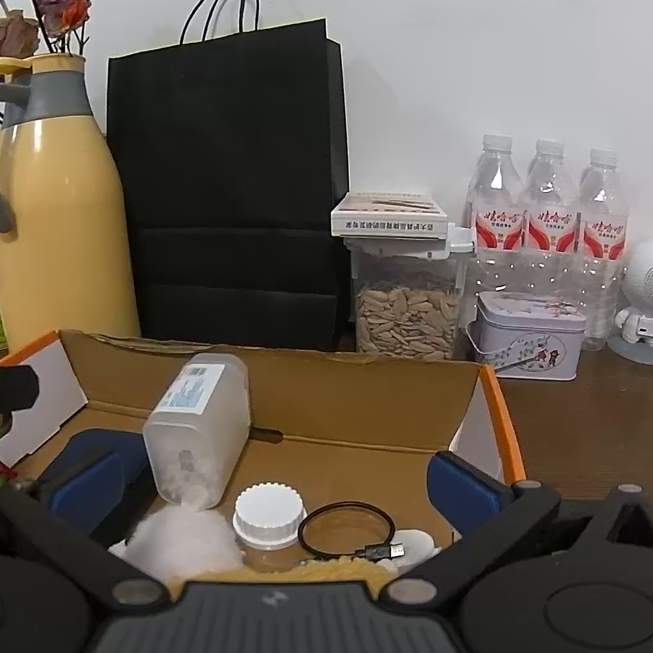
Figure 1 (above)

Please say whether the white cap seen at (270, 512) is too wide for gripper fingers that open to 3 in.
no
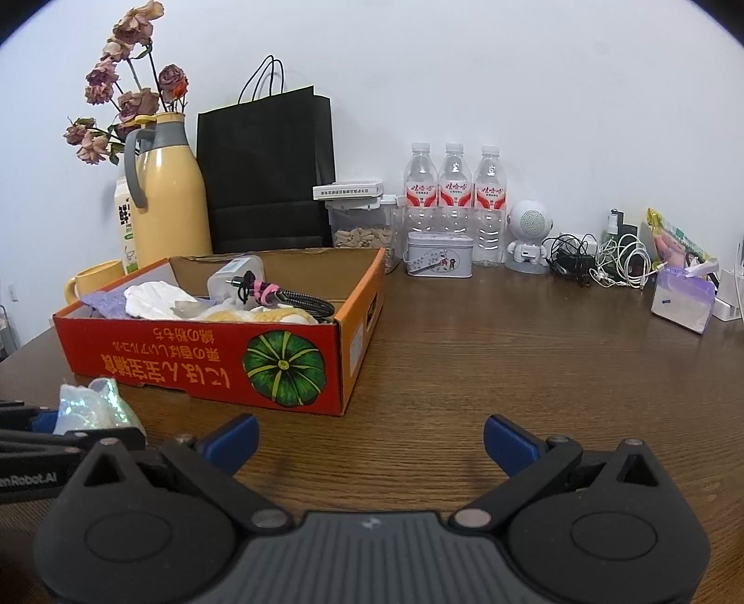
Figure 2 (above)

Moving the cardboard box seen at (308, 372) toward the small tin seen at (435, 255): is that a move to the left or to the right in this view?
right
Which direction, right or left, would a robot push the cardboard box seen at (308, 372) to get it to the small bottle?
right
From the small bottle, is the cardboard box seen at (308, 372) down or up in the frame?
down
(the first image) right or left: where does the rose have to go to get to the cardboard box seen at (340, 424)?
right
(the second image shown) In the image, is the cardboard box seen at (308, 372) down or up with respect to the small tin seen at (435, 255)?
down
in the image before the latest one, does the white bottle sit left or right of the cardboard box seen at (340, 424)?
right
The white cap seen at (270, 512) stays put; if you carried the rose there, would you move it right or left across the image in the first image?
right
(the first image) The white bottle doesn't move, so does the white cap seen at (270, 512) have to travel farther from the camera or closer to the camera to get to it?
farther
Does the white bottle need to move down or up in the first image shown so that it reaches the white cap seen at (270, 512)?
down
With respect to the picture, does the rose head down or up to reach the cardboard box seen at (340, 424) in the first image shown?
down
